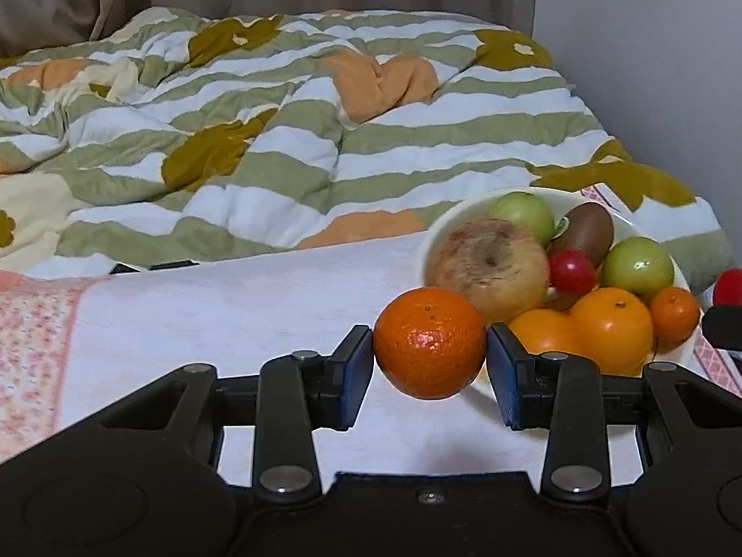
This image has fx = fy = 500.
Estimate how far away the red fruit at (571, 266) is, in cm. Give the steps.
True span ≈ 3.0 cm
Edges: (570, 249), (574, 295)
Span in pixels = √((574 - 570)² + (295 - 249)²) = 46 px
Depth = focal length · true span / span in pixels = 500 · 3.0 / 46 = 32.6 cm
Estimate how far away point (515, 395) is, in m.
0.107
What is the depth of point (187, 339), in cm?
29.9
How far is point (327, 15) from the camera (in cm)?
117.1
